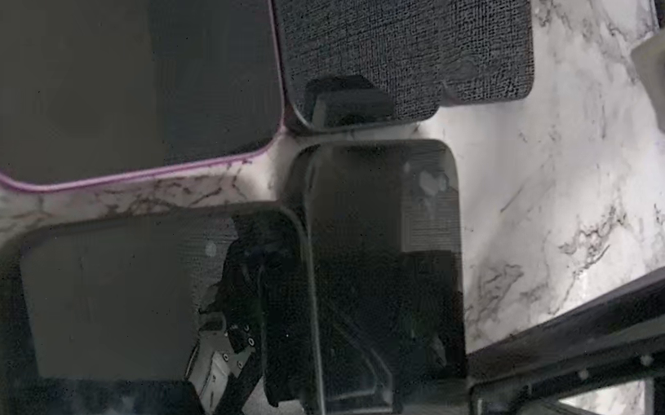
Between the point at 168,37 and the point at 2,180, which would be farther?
the point at 168,37

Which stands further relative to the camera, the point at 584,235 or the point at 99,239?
the point at 584,235

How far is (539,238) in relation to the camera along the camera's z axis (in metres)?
0.256

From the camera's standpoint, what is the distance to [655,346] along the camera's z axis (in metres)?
0.155

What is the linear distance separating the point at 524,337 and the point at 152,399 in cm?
12.8

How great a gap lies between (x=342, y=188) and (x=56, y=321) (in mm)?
78

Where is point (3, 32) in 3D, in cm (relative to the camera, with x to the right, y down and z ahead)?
(-5.4, -2.7, 8.7)

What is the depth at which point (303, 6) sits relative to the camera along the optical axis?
0.141 m

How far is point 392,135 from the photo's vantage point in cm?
17.8

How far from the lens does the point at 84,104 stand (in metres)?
0.097

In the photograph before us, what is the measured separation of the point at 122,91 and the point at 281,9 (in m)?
0.049

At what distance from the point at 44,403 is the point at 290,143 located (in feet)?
0.275

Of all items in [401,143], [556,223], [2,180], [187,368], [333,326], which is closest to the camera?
[2,180]

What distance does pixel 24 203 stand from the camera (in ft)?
0.311

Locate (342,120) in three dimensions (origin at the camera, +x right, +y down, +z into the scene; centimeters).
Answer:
(0.2, -2.1, 15.1)

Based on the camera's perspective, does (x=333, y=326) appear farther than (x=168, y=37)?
Yes

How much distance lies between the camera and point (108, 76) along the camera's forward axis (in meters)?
0.100

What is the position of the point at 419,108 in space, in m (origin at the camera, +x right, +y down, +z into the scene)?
(0.026, -0.028, 0.178)

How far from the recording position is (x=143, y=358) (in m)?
0.101

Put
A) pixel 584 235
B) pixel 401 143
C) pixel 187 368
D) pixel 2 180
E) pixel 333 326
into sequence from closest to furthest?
pixel 2 180 → pixel 187 368 → pixel 333 326 → pixel 401 143 → pixel 584 235

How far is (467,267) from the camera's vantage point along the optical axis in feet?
0.687

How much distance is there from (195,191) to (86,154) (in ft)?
0.099

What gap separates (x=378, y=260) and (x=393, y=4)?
0.234ft
